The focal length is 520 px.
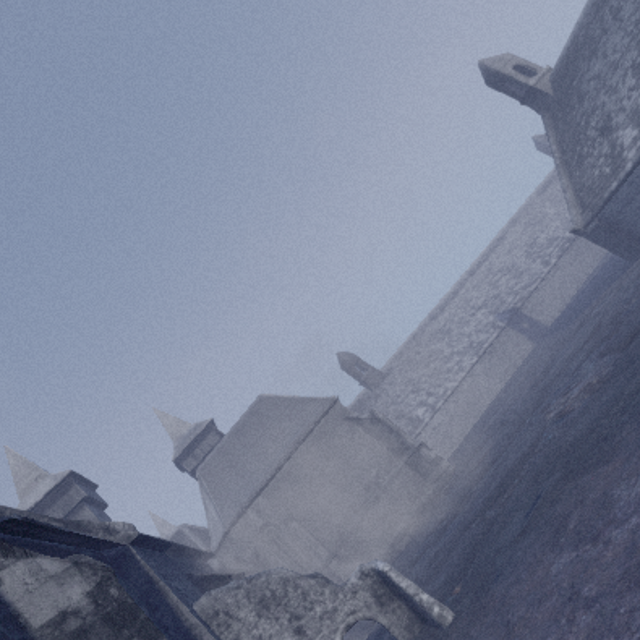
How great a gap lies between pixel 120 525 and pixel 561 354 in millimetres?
22635

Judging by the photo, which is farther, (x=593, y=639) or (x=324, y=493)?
(x=324, y=493)

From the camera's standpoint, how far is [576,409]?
16.0 meters

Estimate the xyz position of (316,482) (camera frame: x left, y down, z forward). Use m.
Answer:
(0.41, 9.49, 29.82)

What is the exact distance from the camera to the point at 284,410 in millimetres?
32949

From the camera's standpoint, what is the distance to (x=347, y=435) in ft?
101

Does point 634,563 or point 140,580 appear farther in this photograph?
point 140,580

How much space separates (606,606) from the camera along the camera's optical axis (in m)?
6.74

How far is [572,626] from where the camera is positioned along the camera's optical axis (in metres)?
7.06

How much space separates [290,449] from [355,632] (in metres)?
11.3

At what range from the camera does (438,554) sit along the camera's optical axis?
1785 cm

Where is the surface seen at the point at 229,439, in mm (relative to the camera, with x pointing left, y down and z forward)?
(6259, 8120, 33665)

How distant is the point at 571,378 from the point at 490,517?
24.2 ft

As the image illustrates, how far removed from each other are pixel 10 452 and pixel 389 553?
22.2m

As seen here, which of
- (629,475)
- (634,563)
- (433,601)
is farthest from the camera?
(433,601)

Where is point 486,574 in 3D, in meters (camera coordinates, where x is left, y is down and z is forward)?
(-3.53, 5.62, 11.74)

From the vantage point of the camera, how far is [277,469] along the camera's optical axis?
98.3 ft

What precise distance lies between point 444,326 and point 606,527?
4373 cm

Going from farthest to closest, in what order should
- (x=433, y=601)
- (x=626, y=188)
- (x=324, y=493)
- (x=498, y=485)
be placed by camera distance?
(x=324, y=493), (x=626, y=188), (x=498, y=485), (x=433, y=601)

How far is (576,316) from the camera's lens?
113 ft

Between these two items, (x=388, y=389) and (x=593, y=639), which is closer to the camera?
(x=593, y=639)

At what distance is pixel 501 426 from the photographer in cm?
2750

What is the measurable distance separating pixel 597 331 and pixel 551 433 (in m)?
8.35
